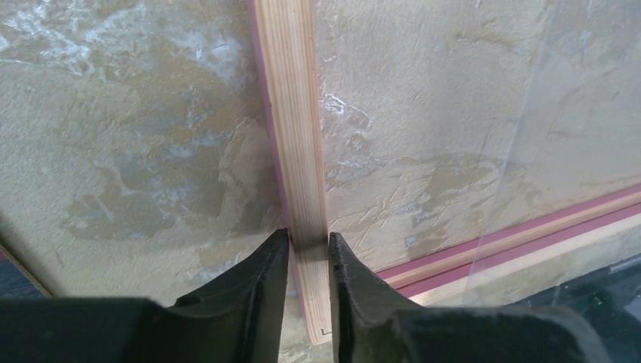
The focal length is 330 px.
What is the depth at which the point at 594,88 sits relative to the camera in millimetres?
177

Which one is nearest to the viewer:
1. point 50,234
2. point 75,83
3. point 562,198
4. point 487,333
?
point 487,333

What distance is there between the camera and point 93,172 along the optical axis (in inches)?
4.47

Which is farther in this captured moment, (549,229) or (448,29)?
(549,229)

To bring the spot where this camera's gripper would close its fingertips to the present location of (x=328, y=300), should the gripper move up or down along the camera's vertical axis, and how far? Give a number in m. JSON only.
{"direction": "down", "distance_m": 0.038}

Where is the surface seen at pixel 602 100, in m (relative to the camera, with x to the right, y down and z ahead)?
(0.160, -0.048, 0.185)

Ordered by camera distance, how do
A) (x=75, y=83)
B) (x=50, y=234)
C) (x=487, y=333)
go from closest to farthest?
(x=487, y=333), (x=75, y=83), (x=50, y=234)

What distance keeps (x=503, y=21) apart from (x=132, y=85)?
14.6cm

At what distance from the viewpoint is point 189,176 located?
126mm

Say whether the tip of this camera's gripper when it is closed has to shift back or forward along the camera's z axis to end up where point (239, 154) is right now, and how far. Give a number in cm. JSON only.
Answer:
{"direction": "back", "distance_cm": 2.0}

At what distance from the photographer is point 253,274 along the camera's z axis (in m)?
0.09

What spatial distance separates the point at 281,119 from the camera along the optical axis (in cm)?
11.6

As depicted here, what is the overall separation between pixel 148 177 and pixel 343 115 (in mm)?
79

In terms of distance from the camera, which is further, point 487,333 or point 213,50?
point 213,50

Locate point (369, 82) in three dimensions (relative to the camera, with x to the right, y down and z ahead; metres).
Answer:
(0.018, -0.041, 0.130)

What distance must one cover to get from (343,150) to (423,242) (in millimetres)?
92

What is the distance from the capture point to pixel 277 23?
0.329ft

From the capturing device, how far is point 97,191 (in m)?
0.12

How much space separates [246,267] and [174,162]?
0.172 feet

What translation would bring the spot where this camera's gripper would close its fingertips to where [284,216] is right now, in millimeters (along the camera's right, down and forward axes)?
(-11, -10, 0)

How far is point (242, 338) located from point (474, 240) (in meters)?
0.19

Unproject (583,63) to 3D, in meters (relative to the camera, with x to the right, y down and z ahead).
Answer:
(0.132, -0.062, 0.164)

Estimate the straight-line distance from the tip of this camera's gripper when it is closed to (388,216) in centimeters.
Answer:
5.1

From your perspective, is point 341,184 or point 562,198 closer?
point 341,184

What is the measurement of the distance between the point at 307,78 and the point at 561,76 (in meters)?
0.14

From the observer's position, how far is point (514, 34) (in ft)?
0.46

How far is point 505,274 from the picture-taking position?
25.7cm
